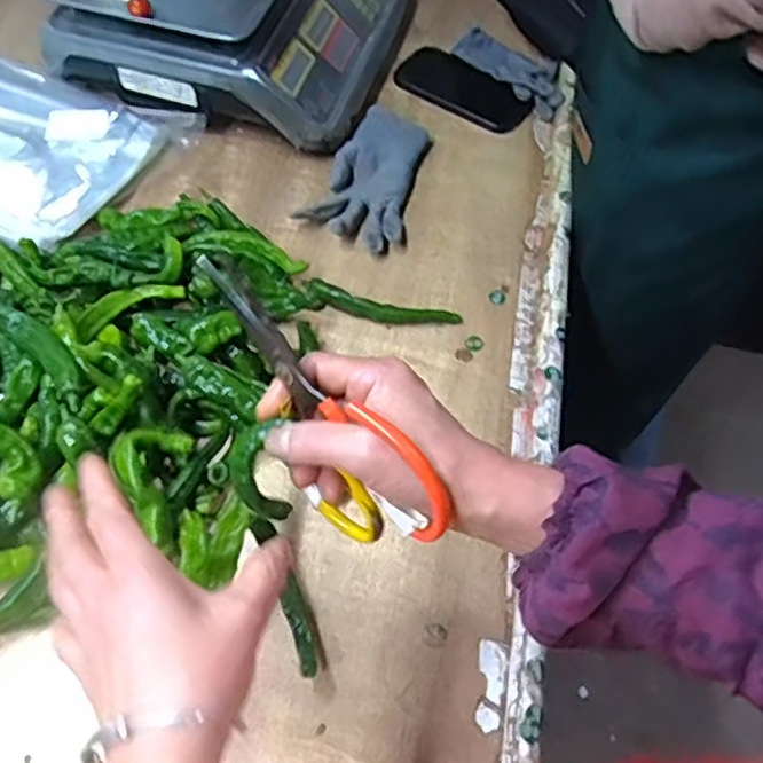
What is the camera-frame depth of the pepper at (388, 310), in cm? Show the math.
Opposite edges: (304, 284), (461, 323)
Real size parallel to the image plane ≈ 15.2 cm
Size in pixels = sqrt((461 - 304)^2 + (323 - 284)^2) = 162 px
Focal length ≈ 730 px
Distance from the camera = focal length * real size / size in pixels = 730 * 15.2 / 162 = 68.5 cm
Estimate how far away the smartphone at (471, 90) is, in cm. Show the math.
Opposite edges: (405, 59), (524, 120)
Real size parallel to the image plane ≈ 15.9 cm
Size in pixels = sqrt((524 - 405)^2 + (120 - 59)^2) = 134 px
Distance from the camera = focal length * real size / size in pixels = 730 * 15.9 / 134 = 86.6 cm
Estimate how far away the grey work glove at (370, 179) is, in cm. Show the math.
Opposite edges: (398, 115), (343, 238)
Real size parallel to the image plane ≈ 14.3 cm
Size in pixels = sqrt((398 - 343)^2 + (238 - 115)^2) = 135 px
Distance from the camera = focal length * real size / size in pixels = 730 * 14.3 / 135 = 77.3 cm
